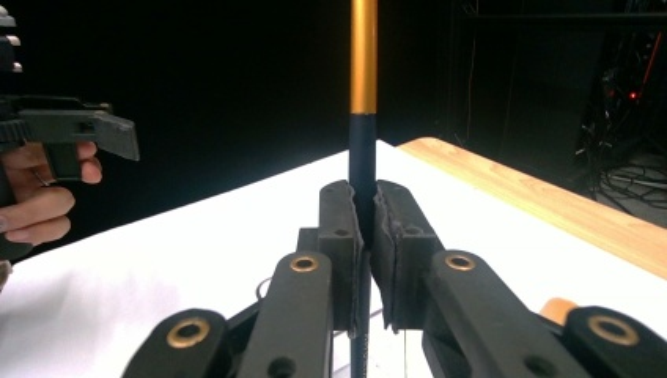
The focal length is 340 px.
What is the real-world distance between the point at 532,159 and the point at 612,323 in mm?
1645

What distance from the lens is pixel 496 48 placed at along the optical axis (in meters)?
1.325

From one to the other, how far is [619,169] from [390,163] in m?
1.711

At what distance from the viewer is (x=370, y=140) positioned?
85mm

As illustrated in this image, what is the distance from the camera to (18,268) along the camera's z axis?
37.3cm

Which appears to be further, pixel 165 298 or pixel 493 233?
pixel 493 233

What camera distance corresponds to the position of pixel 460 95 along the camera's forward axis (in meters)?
1.389

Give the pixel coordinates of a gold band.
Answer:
(362,63)

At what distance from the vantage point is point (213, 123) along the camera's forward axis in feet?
3.082

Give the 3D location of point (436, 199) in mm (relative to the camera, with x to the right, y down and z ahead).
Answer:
(120, 12, 397)

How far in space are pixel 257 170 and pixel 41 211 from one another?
82.2 centimetres

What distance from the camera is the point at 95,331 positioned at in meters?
0.285

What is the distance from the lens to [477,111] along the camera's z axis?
1.472m

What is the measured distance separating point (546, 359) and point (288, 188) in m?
0.423

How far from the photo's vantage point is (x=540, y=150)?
1.438 metres

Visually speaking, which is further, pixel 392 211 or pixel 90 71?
pixel 90 71

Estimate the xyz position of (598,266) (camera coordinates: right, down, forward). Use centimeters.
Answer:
(22.1, 6.5, 28.2)

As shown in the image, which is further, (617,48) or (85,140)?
(617,48)
